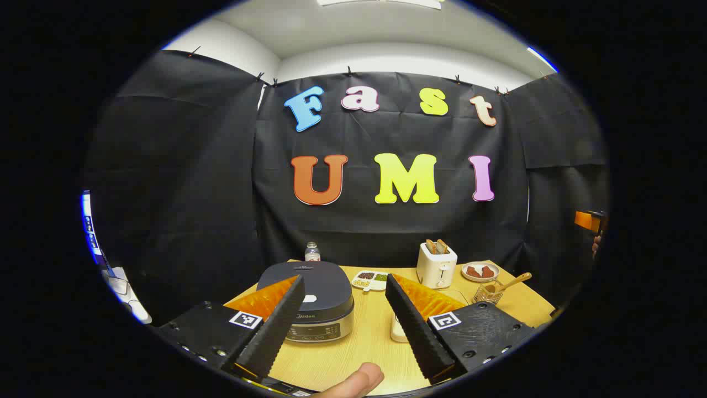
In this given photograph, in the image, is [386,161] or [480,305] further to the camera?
[386,161]

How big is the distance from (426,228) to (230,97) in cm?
142.2

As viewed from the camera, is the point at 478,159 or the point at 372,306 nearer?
the point at 372,306

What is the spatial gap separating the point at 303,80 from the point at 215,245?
4.230ft

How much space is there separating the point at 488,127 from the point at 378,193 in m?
0.908

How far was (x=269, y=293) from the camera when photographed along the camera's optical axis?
9.8cm

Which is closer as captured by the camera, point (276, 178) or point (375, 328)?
point (375, 328)

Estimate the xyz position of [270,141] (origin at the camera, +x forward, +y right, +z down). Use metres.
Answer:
(0.927, -0.500, -0.406)

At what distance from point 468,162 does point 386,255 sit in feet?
2.520

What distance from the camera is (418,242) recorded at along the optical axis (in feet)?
2.913

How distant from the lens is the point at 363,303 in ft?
1.682

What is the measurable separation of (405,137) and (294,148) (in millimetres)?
637

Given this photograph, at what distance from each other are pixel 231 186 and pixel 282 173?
1.023 ft

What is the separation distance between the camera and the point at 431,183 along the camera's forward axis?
2.906 feet

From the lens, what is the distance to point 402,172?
907 mm

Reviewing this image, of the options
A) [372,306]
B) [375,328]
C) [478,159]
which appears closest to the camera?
[375,328]

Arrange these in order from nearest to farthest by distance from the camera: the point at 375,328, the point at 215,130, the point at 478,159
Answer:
the point at 375,328 < the point at 215,130 < the point at 478,159

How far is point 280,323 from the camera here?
7.3 centimetres

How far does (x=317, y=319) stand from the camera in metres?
0.256

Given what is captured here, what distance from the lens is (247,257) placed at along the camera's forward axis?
2.828ft

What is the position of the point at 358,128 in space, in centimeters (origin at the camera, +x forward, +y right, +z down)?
(92.6, 2.9, -46.4)

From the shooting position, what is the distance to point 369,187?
0.919m

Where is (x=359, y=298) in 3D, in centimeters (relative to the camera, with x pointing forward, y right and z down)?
(54.6, 2.4, 40.0)
